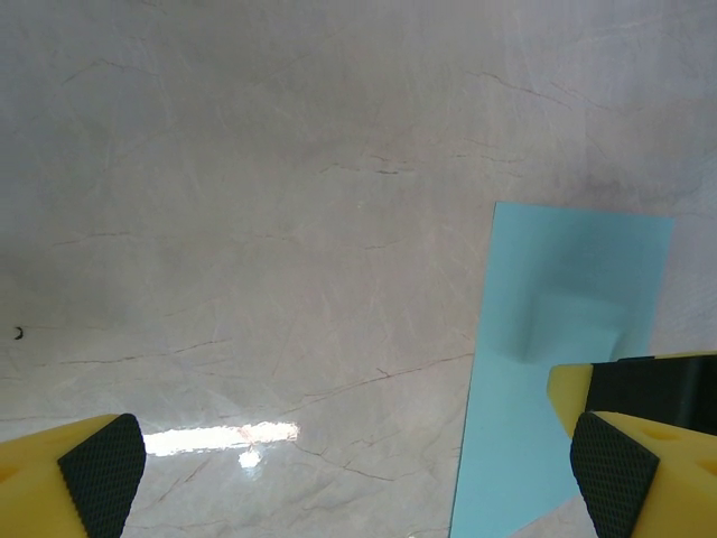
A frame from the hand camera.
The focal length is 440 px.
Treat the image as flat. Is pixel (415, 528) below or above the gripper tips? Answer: below
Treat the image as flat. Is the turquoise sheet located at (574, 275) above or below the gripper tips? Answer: above
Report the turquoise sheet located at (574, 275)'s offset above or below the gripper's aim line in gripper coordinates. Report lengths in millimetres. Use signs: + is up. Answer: -36
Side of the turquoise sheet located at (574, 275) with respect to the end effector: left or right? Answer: right
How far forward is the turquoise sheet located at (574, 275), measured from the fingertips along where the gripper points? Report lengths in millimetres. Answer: 148
